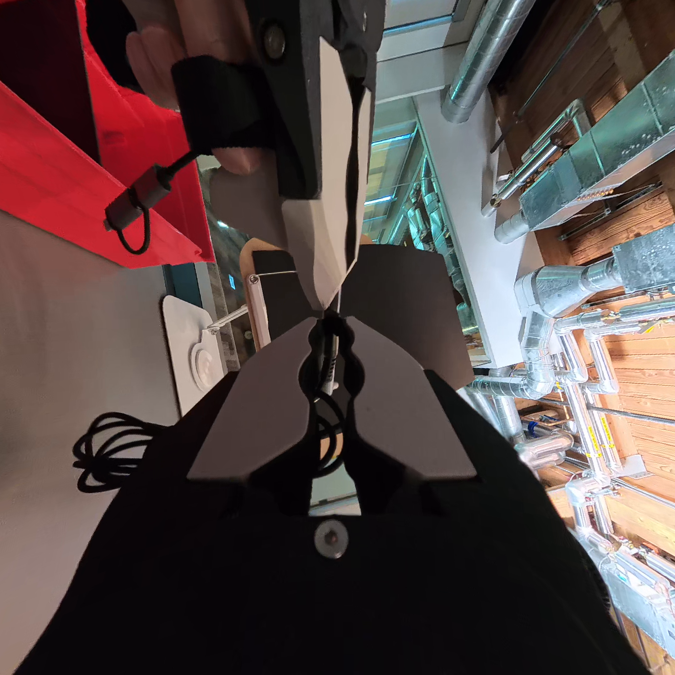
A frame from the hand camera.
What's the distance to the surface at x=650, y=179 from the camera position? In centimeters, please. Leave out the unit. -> 207.7
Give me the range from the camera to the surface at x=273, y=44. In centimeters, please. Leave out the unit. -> 7.3
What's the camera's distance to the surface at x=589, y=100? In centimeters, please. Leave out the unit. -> 237.7
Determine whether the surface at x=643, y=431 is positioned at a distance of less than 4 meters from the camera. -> Yep
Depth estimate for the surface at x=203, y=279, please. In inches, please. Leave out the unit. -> 22.9
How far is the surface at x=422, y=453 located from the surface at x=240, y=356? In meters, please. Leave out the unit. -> 3.046
